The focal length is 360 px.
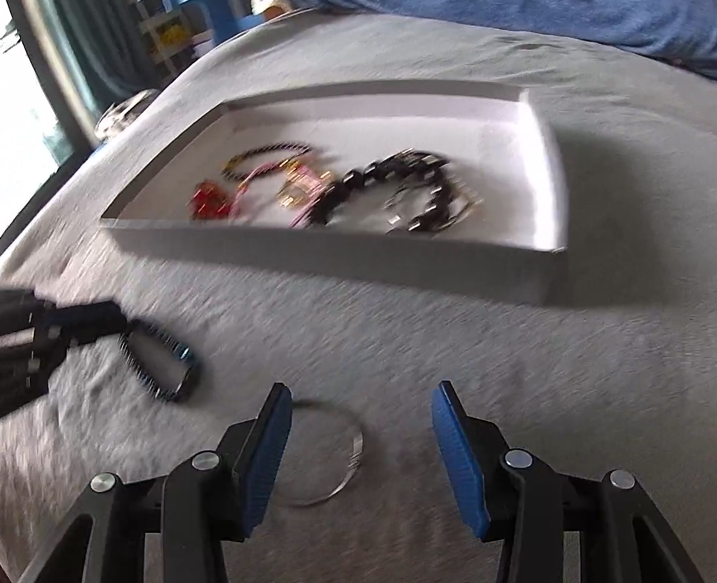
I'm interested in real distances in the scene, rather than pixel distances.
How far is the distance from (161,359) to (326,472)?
0.359ft

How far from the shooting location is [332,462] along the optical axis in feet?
0.418

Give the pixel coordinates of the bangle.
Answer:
[328, 448]

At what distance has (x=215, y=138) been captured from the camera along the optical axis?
0.317 m

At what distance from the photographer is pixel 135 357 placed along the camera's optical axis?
17.5cm

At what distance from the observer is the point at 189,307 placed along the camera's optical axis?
19.1 centimetres

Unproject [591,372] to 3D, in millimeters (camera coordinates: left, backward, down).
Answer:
(-100, -129, 34)

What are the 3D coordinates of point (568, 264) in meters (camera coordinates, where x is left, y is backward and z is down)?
(-0.110, -0.167, -0.015)

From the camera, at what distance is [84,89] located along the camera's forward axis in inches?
48.49

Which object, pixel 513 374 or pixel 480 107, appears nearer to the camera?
pixel 513 374

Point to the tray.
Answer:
(550, 202)

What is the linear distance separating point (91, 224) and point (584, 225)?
425 millimetres

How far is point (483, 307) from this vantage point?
0.159m

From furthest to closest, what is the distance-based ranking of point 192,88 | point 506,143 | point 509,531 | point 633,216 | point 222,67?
point 222,67 → point 192,88 → point 506,143 → point 633,216 → point 509,531

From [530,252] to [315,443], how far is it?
113 millimetres

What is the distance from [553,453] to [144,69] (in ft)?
7.631

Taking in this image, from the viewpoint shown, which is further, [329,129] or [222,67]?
[222,67]

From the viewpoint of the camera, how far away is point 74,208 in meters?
0.318

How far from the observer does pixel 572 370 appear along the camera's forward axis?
0.433 ft
